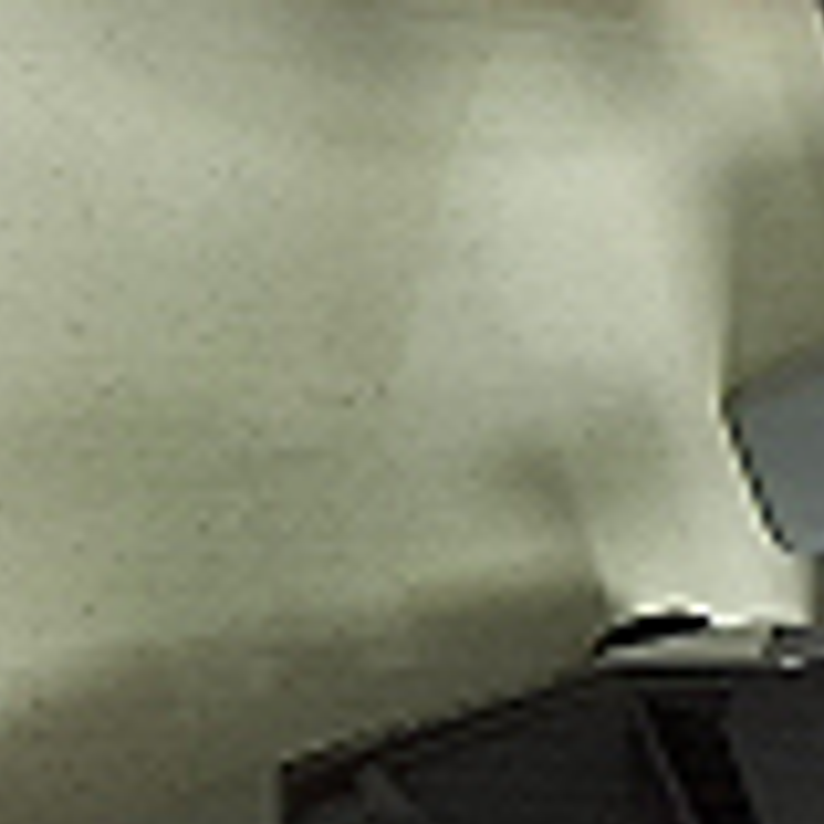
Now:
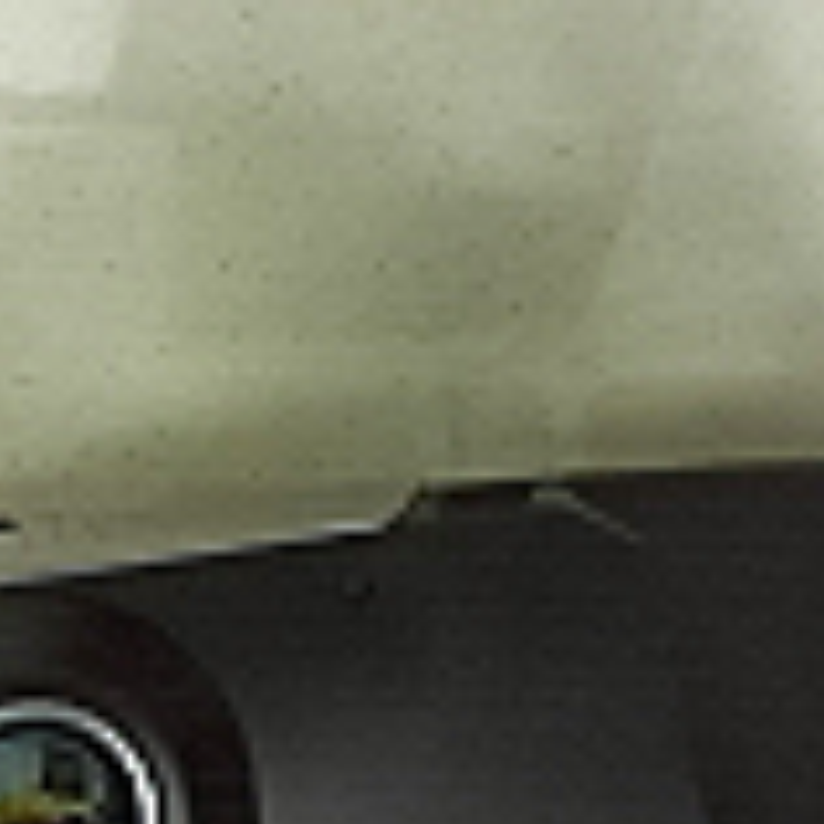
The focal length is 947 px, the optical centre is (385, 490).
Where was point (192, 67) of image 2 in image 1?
[34, 386]
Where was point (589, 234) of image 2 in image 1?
[373, 468]
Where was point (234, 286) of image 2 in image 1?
[88, 567]
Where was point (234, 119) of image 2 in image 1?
[74, 424]
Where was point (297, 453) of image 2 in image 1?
[156, 700]
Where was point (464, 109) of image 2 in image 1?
[262, 382]
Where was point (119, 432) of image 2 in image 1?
[3, 713]
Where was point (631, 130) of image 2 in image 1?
[396, 376]
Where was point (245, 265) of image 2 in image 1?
[95, 547]
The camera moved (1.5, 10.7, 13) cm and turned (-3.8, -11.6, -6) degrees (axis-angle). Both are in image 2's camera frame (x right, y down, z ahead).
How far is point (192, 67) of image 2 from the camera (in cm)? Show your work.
Match in image 1: (34, 386)
Lens distortion: small
Without the rotation = (34, 386) rotated by (3.8, 11.6, 6) degrees = (252, 304)
Parallax in y = 304 − 67 = 237 px
Pixels from centre = 304 − 490 = -186 px
Depth = (focal length × move down − pixels from centre × move ahead) / parallax = (947 × 10.7 − (-186) × 13) / 237 = (10132.9 − (-2418)) / 237 = 12550.9 / 237 = 53.0 cm
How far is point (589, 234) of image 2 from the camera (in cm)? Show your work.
Match in image 1: (373, 468)
Lens distortion: small
Without the rotation = (373, 468) rotated by (3.8, 11.6, 6) degrees = (573, 413)
Parallax in y = 413 − 234 = 179 px
Pixels from centre = 413 − 490 = -77 px
Depth = (focal length × move down − pixels from centre × move ahead) / parallax = (947 × 10.7 − (-77) × 13) / 179 = (10132.9 − (-1001)) / 179 = 11133.9 / 179 = 62.2 cm
